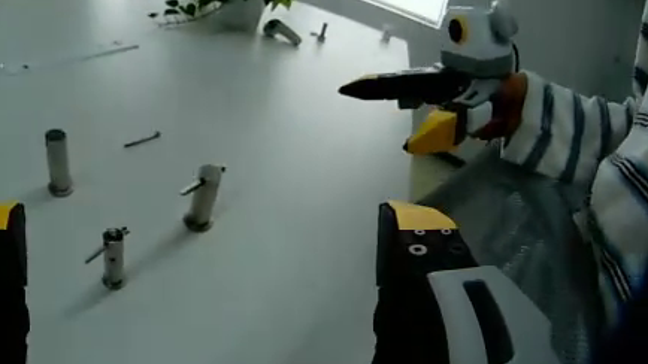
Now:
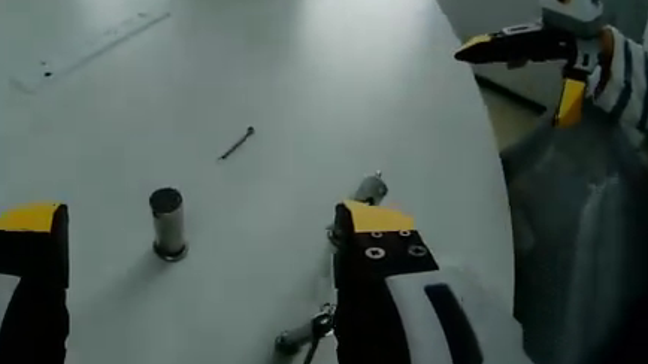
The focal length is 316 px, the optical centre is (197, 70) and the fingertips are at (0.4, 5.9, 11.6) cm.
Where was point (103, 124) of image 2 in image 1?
[53, 108]
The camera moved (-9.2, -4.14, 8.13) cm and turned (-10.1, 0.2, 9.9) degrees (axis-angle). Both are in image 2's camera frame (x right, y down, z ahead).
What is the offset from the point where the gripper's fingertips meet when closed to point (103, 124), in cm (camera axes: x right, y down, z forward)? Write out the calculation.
Same point in image 1: (53, 108)
Lens distortion: too large to triangulate
Depth by eye ≈ 31.1 cm
Right of the camera ≈ -9.6 cm
Down from the camera ≈ 5.6 cm
From the fingertips = (right, down, depth) - fingertips = (-9.6, 5.6, 31.1) - (0.4, 5.9, 11.6) = (-10.0, -0.3, 19.5) cm
Would the fingertips close on that exact spot? no
